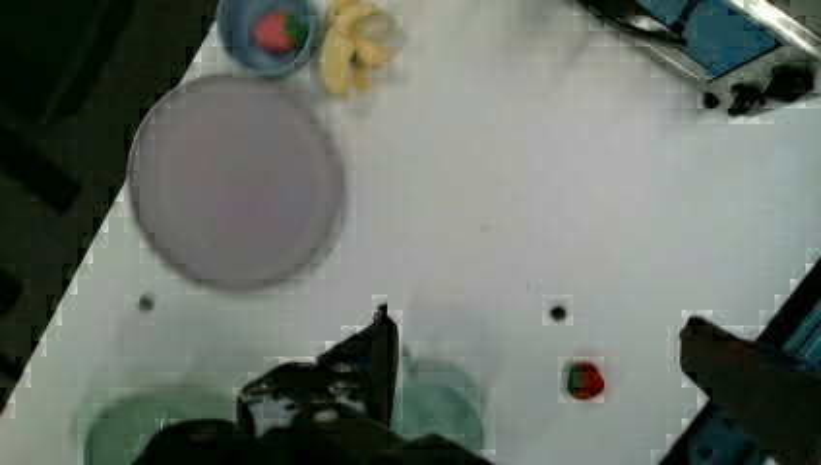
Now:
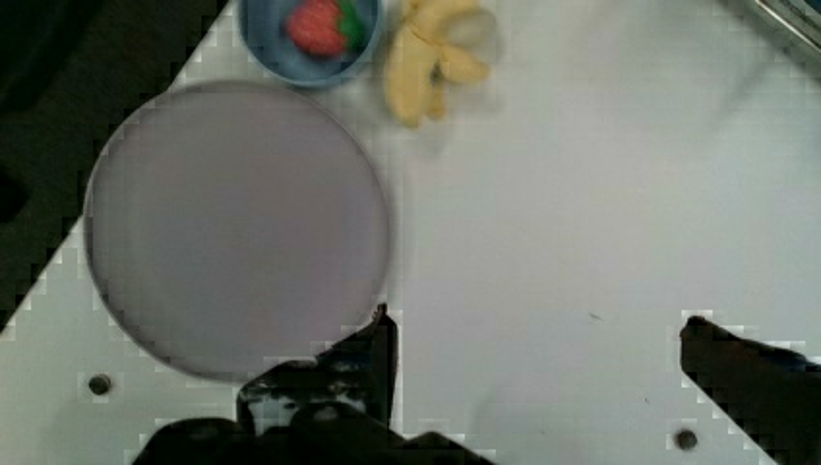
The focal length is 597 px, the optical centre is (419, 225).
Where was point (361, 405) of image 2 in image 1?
on the gripper
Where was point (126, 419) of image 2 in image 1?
hidden
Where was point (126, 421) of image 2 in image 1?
hidden
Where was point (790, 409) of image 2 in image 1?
on the gripper
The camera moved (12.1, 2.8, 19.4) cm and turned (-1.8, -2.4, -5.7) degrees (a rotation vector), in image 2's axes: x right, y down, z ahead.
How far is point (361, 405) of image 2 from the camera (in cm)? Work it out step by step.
In image 1: it moves with the camera, so can't triangulate
Depth ~ 11.0 cm
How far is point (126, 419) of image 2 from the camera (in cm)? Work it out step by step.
In image 1: hidden, so can't triangulate
Depth ~ 45.0 cm
